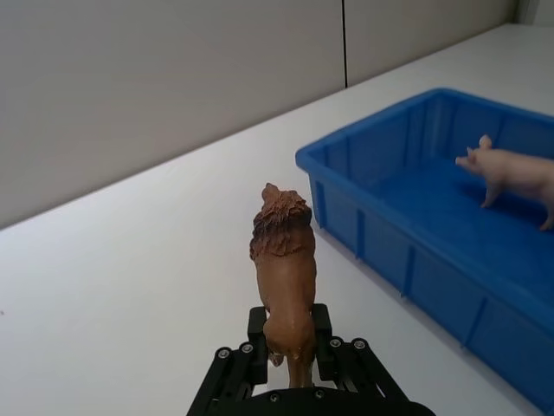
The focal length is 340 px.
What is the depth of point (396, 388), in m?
0.13
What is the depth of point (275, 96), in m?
0.50
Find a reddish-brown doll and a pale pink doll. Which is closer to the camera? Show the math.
Reddish-brown doll: at (284, 274), depth ≈ 16.1 cm
Pale pink doll: at (517, 174), depth ≈ 25.4 cm
Depths: 16.1 < 25.4
Answer: reddish-brown doll
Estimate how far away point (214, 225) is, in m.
0.32
